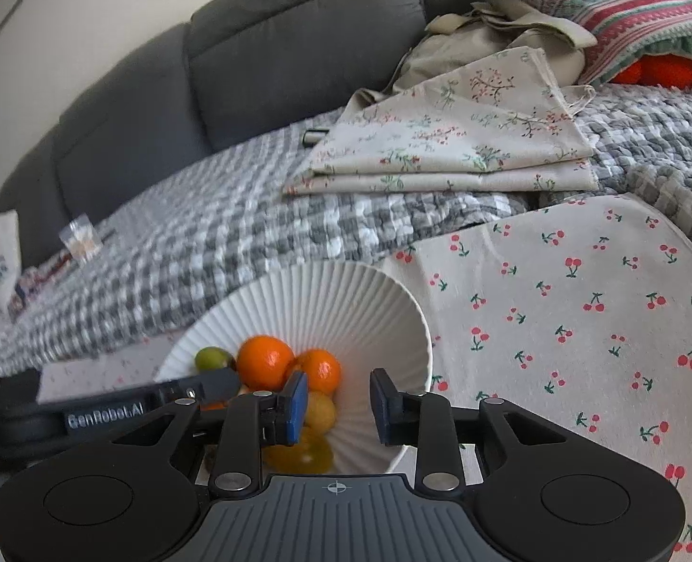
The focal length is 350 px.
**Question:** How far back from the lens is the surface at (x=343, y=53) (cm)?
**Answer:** 61.9 cm.

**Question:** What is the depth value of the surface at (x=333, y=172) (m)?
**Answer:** 0.331 m.

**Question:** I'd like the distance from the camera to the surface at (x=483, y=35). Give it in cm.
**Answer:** 41.0 cm.

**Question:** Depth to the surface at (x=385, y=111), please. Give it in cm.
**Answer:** 44.0 cm.

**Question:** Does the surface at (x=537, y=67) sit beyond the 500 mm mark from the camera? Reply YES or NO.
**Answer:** NO.

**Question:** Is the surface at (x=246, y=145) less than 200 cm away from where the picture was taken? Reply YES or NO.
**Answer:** YES.

